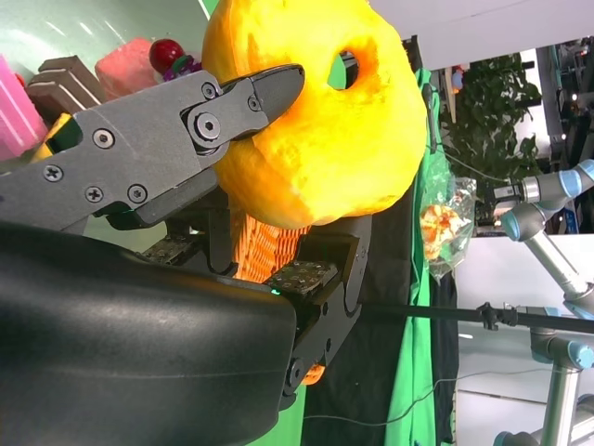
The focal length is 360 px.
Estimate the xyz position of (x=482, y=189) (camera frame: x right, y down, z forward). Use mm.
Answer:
(550, -100, 1089)

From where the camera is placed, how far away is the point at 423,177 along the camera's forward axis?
970mm

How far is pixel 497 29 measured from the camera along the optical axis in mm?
2405

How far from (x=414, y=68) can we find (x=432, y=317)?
2.449 ft

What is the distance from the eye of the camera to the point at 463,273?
1824mm

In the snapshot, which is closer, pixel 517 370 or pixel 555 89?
pixel 517 370

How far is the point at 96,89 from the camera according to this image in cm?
23.2

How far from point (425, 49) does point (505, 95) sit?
2025 mm

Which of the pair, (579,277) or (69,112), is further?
(579,277)

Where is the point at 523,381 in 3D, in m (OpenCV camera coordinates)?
(0.951, 0.678, 1.522)

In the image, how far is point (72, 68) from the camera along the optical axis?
0.22m

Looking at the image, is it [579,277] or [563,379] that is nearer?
[563,379]

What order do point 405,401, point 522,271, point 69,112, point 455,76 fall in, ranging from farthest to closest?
1. point 455,76
2. point 522,271
3. point 405,401
4. point 69,112

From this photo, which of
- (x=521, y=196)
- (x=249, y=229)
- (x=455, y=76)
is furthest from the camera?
(x=455, y=76)

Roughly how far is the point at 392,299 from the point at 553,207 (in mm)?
635

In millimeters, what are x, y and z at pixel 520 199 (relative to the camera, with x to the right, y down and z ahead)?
(653, -68, 1066)

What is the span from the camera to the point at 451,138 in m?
4.29

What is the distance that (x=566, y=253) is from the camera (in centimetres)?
166.6

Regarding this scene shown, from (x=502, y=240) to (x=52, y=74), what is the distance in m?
2.00

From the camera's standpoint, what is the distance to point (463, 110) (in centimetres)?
422.3

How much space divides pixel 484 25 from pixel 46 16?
2818 mm

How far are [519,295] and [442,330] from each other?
2.744 feet

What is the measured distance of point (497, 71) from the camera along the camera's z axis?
161.57 inches
